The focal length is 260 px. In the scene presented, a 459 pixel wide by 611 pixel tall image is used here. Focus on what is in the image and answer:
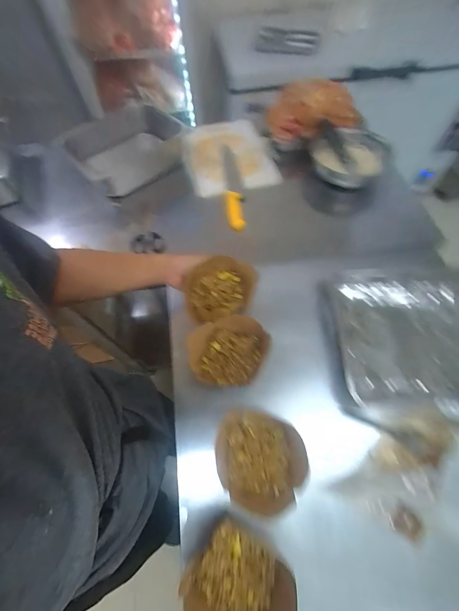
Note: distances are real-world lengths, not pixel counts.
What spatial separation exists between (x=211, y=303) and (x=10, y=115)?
1205mm

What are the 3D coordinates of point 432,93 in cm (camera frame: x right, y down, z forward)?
(69.6, -72.8, 89.8)

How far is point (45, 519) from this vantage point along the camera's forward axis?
0.678ft

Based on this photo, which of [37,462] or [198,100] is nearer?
[37,462]

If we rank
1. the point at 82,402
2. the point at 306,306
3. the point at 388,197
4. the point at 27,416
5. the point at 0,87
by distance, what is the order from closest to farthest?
the point at 27,416 → the point at 82,402 → the point at 306,306 → the point at 388,197 → the point at 0,87

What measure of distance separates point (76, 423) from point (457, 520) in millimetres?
550

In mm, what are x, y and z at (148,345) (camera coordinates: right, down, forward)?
(-339, 167, 1089)

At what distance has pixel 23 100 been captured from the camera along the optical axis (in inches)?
38.26

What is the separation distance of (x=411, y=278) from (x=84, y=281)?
60.8 centimetres

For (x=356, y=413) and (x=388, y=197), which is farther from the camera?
(x=388, y=197)

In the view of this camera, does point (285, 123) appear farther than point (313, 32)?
No

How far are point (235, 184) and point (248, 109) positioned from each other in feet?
1.43

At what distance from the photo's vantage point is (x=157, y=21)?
29.53 inches

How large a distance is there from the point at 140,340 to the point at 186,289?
0.67 meters

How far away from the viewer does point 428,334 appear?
510 mm

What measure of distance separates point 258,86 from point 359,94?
1.143 feet

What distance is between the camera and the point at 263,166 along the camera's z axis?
664 mm

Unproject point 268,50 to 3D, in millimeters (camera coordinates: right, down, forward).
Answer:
(109, -715, 732)

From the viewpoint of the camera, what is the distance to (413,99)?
0.93 metres

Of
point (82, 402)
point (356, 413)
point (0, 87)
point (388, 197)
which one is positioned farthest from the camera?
point (0, 87)

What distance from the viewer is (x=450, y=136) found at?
117.7cm

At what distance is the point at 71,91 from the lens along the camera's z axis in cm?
92.5

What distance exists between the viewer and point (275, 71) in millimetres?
821
